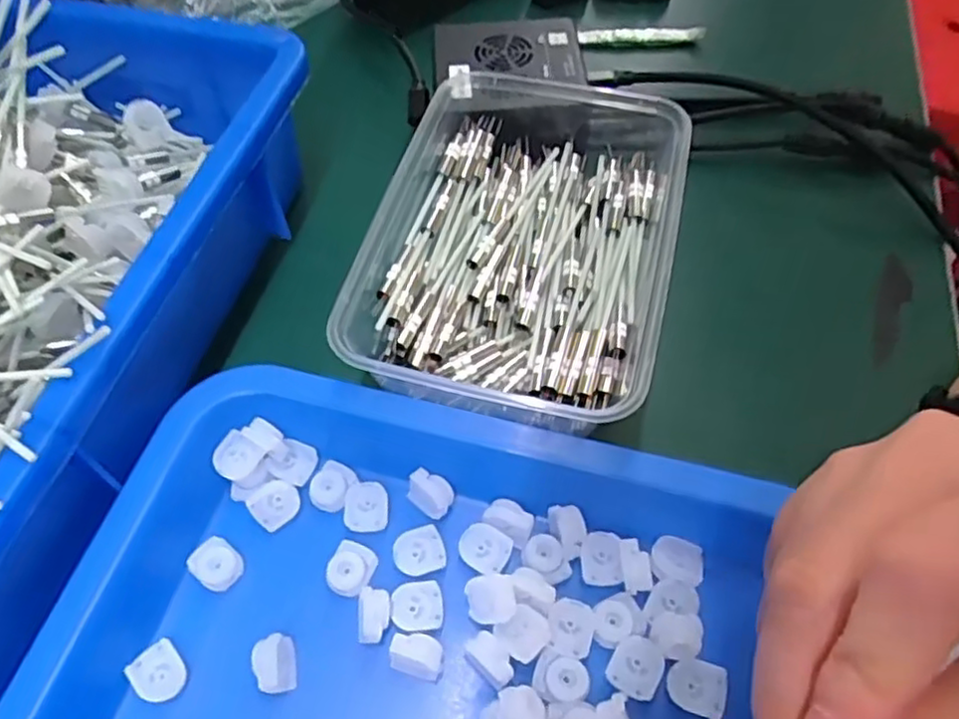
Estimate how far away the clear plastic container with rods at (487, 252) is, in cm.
30.0
